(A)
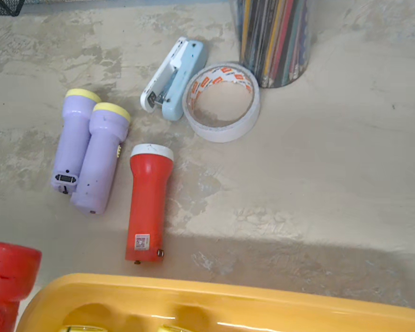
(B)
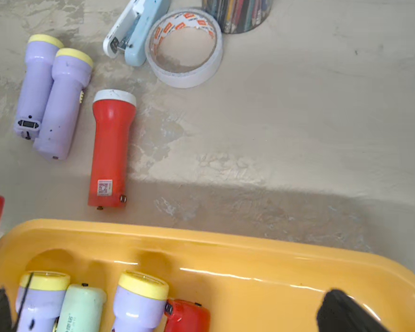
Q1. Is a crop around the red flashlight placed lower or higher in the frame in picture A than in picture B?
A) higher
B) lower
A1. B

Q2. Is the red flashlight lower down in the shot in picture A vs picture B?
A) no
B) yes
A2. B

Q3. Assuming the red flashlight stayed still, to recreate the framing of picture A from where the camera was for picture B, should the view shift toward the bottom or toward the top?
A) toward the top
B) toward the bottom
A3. A

